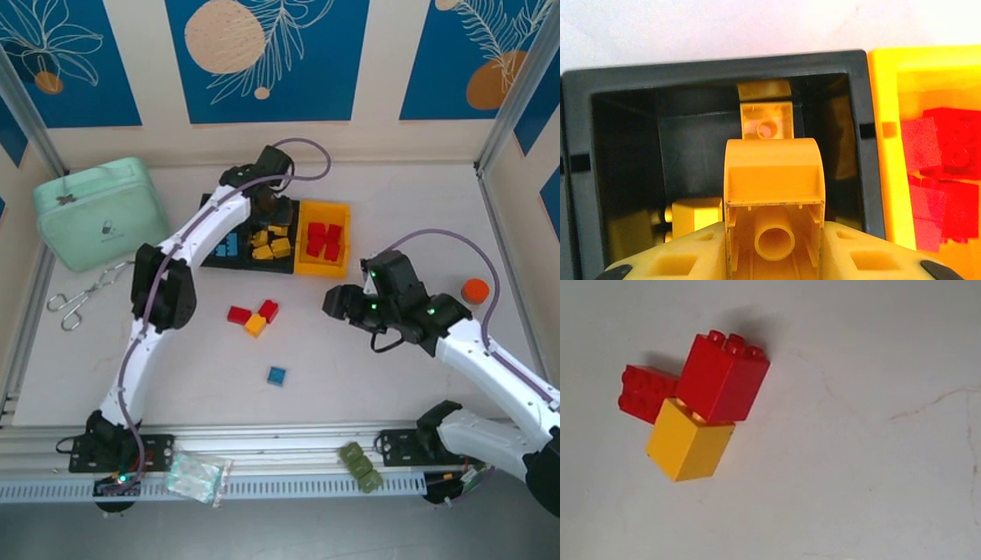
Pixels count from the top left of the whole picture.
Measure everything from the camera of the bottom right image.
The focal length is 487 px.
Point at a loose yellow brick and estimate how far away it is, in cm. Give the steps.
Location: (690, 440)
Edge pixels: (652, 430), (719, 460)
Size in the image = √((719 - 652)² + (460 - 430)²) = 73 px
Physical size ≈ 4.4 cm
Depth = focal length · physical size / size in the image = 487 · 4.4 / 73 = 29.4 cm
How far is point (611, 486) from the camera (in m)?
0.369
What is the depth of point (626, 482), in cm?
35.7
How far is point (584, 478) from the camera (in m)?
0.391
